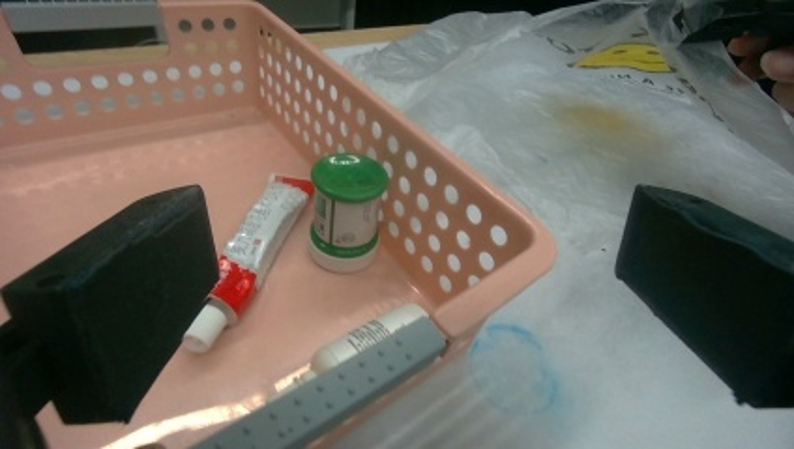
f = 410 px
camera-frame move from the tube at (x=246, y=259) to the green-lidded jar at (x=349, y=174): 52 mm to the right, 43 mm up and 2 mm forward
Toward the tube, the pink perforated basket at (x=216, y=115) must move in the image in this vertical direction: down.
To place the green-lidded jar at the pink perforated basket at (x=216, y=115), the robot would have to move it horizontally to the left in the image.
